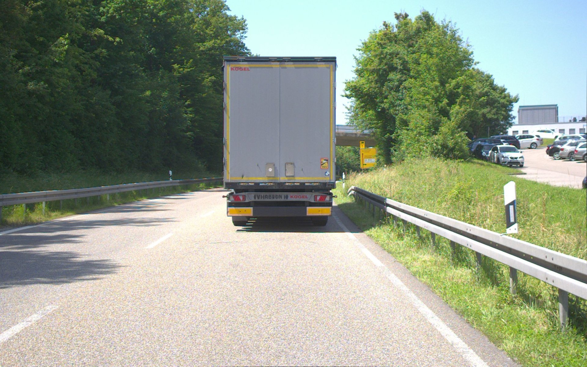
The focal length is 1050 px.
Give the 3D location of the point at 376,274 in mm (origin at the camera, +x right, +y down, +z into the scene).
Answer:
(1190, 1312, 14678)

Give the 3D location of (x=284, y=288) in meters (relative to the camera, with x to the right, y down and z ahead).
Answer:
(-0.08, 1.34, 12.94)

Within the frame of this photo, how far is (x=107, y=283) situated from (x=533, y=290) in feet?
17.5

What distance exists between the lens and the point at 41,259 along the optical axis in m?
17.0

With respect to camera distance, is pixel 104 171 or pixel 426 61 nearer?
pixel 104 171

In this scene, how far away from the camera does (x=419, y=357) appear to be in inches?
329

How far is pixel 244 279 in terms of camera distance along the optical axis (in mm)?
13996

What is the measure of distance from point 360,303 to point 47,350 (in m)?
4.05

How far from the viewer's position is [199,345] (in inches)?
350

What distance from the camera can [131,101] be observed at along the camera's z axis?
6566cm

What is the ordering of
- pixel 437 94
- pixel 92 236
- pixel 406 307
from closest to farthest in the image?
pixel 406 307 < pixel 92 236 < pixel 437 94

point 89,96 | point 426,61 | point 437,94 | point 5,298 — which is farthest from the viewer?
point 426,61

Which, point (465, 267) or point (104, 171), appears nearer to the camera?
point (465, 267)

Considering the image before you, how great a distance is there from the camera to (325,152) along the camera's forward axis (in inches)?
907

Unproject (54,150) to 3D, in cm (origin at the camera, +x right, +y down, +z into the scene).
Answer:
(-1165, -141, 5153)

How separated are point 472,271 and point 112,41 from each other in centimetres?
5184

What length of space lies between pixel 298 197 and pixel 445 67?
43254 millimetres

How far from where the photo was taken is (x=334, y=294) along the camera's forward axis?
12276 millimetres

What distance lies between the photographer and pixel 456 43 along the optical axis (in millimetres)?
66003

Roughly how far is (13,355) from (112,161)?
54.2 m

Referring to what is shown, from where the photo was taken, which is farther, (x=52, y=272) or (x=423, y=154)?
(x=423, y=154)

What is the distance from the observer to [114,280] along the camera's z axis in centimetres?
1373

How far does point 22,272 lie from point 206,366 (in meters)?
7.53
